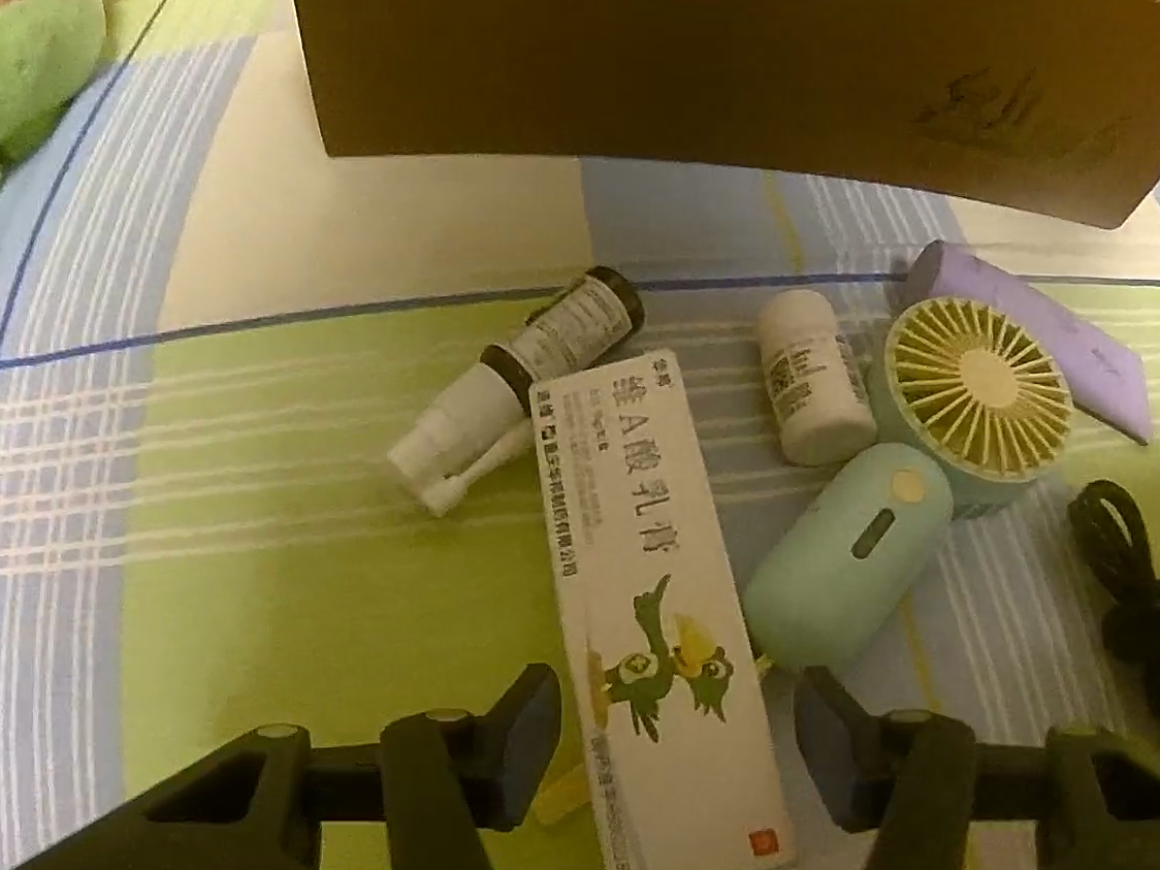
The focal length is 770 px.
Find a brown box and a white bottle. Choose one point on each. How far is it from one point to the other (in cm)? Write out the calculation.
Brown box: at (483, 0), depth: about 19.1 cm
White bottle: at (815, 391), depth: about 20.6 cm
Offset across the image: about 15.2 cm
Depth offset = 20.6 - 19.1 = 1.5 cm
Straight-line distance = sqrt(offset across the image^2 + depth offset^2) = sqrt(15.2^2 + 1.5^2) = 15.3 cm
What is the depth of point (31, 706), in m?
0.152
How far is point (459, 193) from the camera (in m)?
0.244
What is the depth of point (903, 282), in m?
0.261
